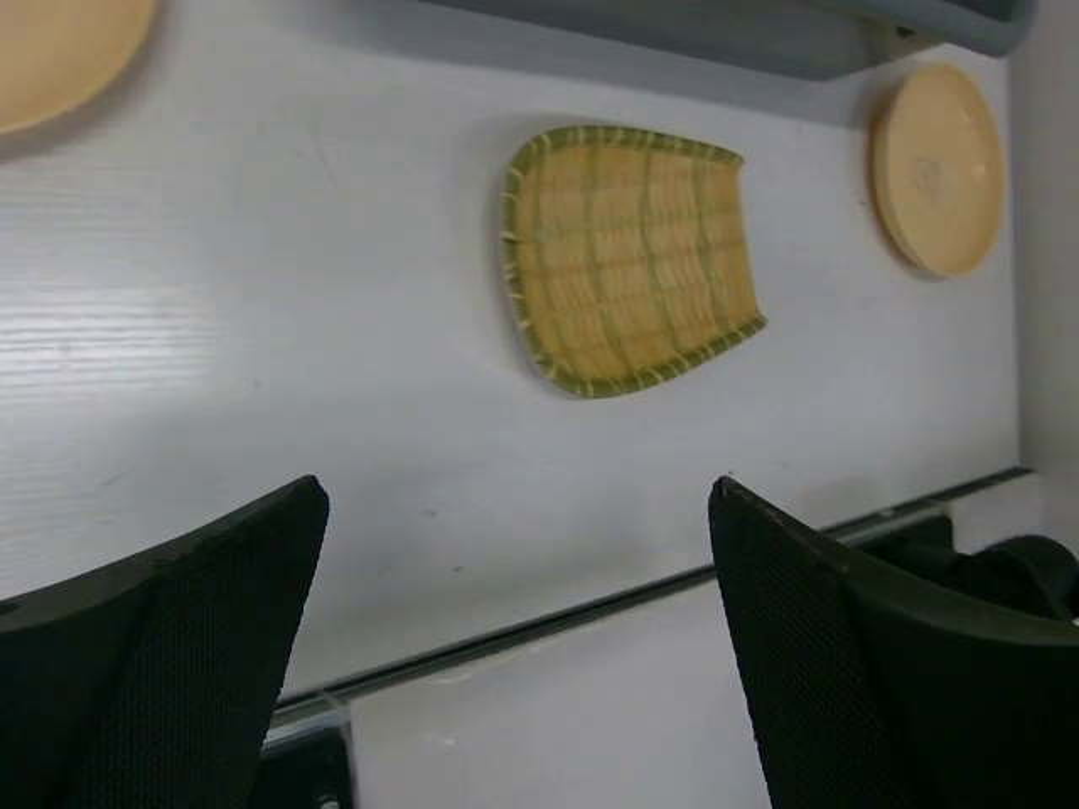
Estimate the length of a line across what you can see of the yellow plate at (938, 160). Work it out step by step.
True size ~ 19.9 cm
Opposite edges: (938, 64), (938, 273)
Size in the image = 273 - 64 = 209 px
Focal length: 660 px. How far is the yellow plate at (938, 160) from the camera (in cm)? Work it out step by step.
Distance = focal length * true size / size in the image = 660 * 19.9 / 209 = 62.8 cm
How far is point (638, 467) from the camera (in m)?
0.470
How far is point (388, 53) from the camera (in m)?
0.372
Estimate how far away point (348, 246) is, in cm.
36.4
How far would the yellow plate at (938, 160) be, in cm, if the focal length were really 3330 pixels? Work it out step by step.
Distance = focal length * true size / size in the image = 3330 * 19.9 / 209 = 317.1 cm
